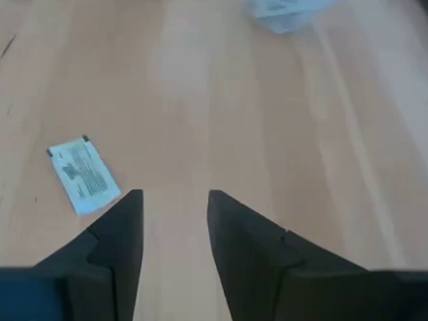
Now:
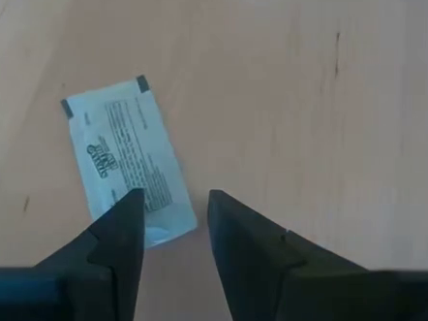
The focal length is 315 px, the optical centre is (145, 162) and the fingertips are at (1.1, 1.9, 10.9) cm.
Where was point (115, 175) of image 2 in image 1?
[78, 178]
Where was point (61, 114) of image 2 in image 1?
[46, 156]
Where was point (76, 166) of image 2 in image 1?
[57, 178]
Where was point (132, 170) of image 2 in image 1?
[87, 176]
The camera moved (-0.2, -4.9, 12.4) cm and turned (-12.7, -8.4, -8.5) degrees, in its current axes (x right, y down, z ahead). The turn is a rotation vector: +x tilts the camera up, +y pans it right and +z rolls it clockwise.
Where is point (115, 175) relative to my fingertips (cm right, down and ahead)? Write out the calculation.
Same point in image 1: (78, 178)
Lens distortion: small
Corrected for the turn = (78, 178) rotated by (12.7, 8.4, 8.5) degrees = (128, 101)
Disparity in y = 101 - 175 = -74 px
Pixels from centre = 101 - 162 = -61 px
Depth = (focal length * move down - pixels from centre * move ahead) / disparity = (315 * (-4.9) - (-61) * 12.4) / (-74) = (-1543.5 - (-756.4)) / (-74) = -787.1 / (-74) = 10.6 cm
Right of the camera = (x - centre x) * depth / focal length = (115 - 145) * 10.6 / 315 = -1.0 cm
Down from the camera = (y - centre y) * depth / focal length = (175 - 162) * 10.6 / 315 = 0.4 cm
From the fingertips = (right, down, depth) - fingertips = (-1.0, 0.4, 10.6) - (1.1, 1.9, 10.9) = (-2.1, -1.5, -0.3) cm
Between the fingers? maybe
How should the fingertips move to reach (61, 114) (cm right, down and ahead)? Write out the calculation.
Same point in image 1: (46, 156)
Lens distortion: small
Corrected for the turn = (46, 156) rotated by (12.7, 8.4, 8.5) degrees = (100, 75)
Disparity in x = 100 - 61 = 39 px
Pixels from centre = 100 - 145 = -45 px
Depth = (focal length * move right - pixels from centre * move ahead) / disparity = (315 * (-0.2) - (-45) * 12.4) / 39 = (-63 - (-558)) / 39 = 495 / 39 = 12.7 cm
Right of the camera = (x - centre x) * depth / focal length = (61 - 145) * 12.7 / 315 = -3.4 cm
Down from the camera = (y - centre y) * depth / focal length = (114 - 162) * 12.7 / 315 = -1.9 cm
From the fingertips = (right, down, depth) - fingertips = (-3.4, -1.9, 12.7) - (1.1, 1.9, 10.9) = (-4.5, -3.8, 1.8) cm
Between the fingers? no
